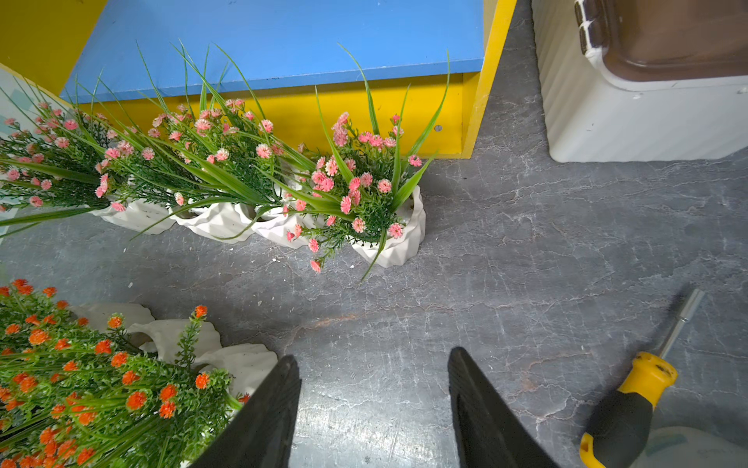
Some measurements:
**How far past the fingertips, in the pointing direction, is the screwdriver? Roughly is fine. Tell me briefly.**
Approximately 61 mm.

**Is the screwdriver to your left, gripper-wise? (Y/N)**
N

